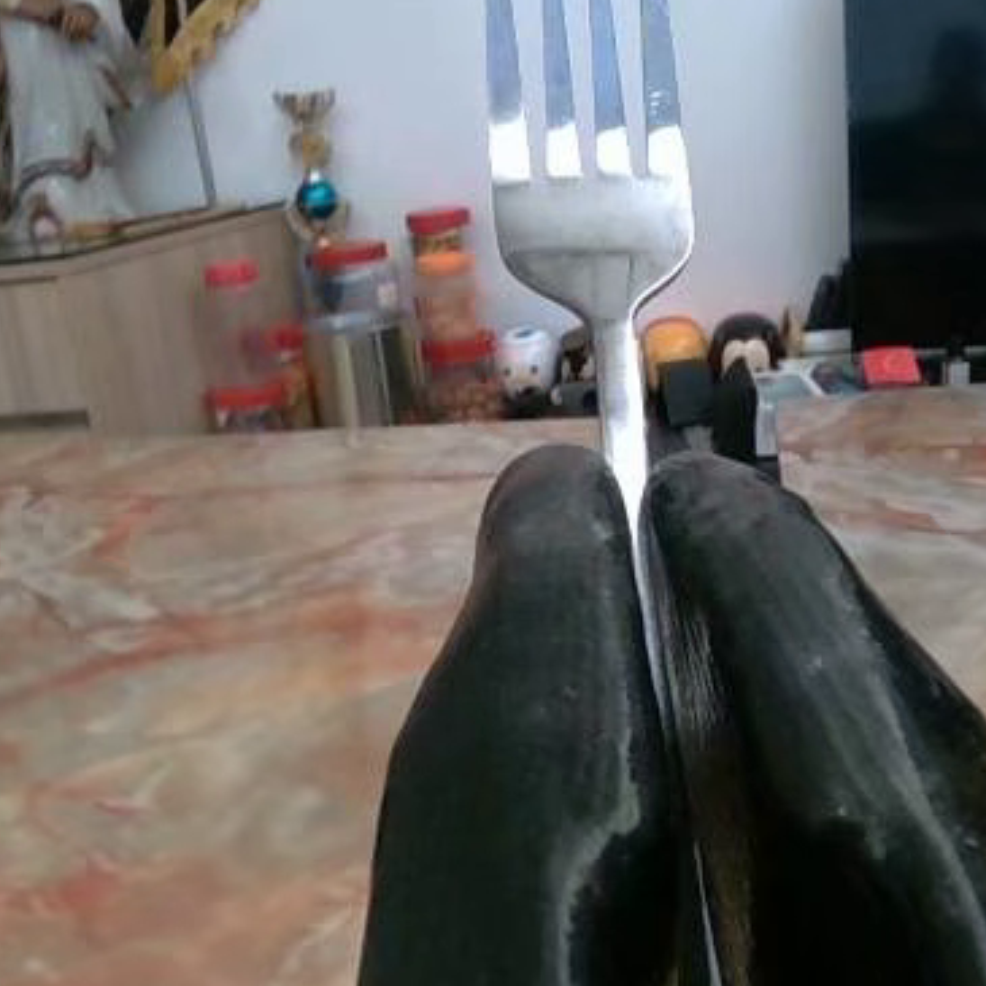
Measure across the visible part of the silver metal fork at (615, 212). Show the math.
Physical size ≈ 2.2 cm
Opposite edges: (498, 225), (689, 205)
Apparent size = √((689 - 498)² + (225 - 205)²) = 192 px
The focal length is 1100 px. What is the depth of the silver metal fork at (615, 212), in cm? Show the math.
Distance = focal length × physical size / apparent size = 1100 × 2.2 / 192 = 12.6 cm
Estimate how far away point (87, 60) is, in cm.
153.5
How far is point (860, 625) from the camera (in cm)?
7.0
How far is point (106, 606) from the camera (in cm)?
66.3
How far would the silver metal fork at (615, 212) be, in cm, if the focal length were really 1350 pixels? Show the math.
Distance = focal length × physical size / apparent size = 1350 × 2.2 / 192 = 15.5 cm
